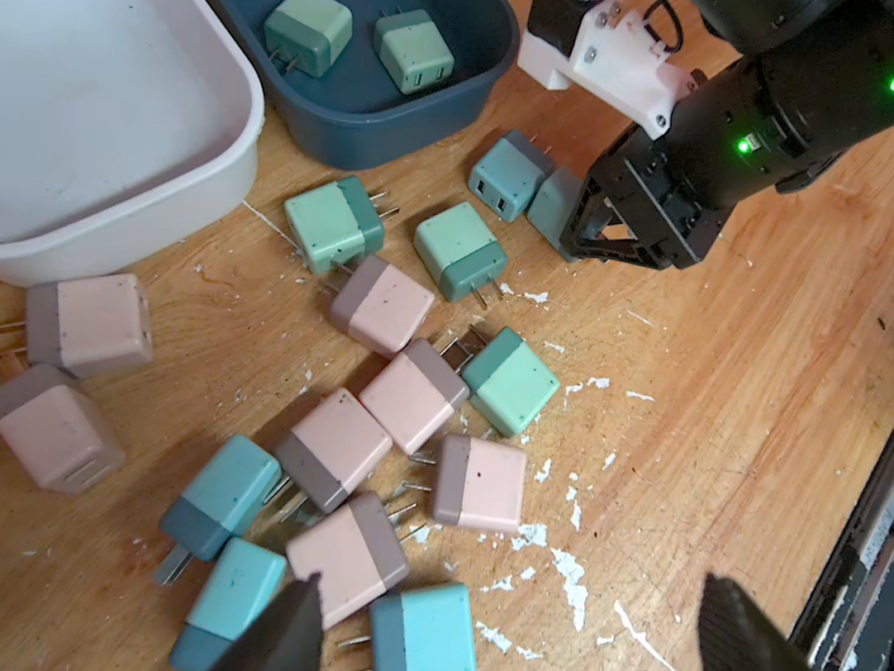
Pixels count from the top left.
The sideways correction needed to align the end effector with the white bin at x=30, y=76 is 11.0 inches left.
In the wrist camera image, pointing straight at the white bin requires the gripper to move up.
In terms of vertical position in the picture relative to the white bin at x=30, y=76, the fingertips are further down.
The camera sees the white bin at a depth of 12.9 inches.
